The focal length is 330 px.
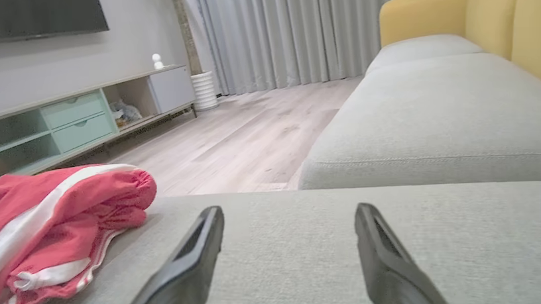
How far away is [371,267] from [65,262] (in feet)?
1.073

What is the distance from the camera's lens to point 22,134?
2.005 meters

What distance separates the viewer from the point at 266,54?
3.881 meters

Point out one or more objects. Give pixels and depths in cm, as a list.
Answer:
- TV cabinet [46, 129]: 197.7 cm
- garment [39, 230]: 32.4 cm

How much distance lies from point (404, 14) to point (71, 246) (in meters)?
2.855

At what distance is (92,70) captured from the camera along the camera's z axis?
2653 mm

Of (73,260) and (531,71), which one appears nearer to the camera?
(73,260)

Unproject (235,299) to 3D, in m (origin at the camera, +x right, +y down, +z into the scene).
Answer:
(-0.028, 0.119, 0.253)

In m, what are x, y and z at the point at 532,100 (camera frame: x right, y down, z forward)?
(0.533, -0.107, 0.645)

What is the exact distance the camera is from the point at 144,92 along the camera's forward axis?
2.757 m

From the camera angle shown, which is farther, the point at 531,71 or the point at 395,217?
the point at 531,71

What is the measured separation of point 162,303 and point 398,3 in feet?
9.982

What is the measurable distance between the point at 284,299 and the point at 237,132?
7.114 feet

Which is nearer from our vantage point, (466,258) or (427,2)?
(466,258)

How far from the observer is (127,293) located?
0.966 ft

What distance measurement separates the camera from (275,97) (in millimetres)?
3392

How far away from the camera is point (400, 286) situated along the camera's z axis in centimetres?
7.1

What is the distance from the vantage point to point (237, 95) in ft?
13.198
